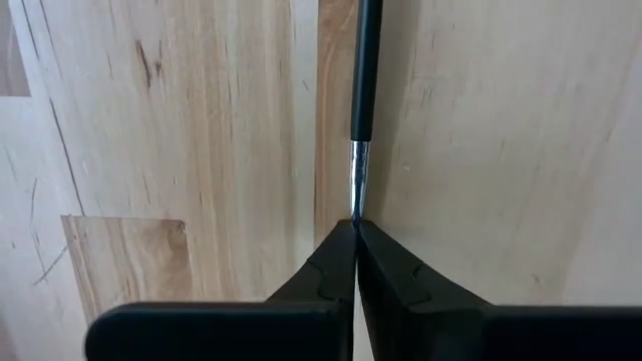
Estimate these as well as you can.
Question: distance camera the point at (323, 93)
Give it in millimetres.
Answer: 93mm

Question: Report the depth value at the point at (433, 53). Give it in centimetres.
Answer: 8.8cm

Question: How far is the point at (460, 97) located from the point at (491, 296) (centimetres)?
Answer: 6.9cm

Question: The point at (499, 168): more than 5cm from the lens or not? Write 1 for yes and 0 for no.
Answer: 1

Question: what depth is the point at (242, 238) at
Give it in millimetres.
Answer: 107mm

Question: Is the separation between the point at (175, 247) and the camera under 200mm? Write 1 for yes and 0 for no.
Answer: 1

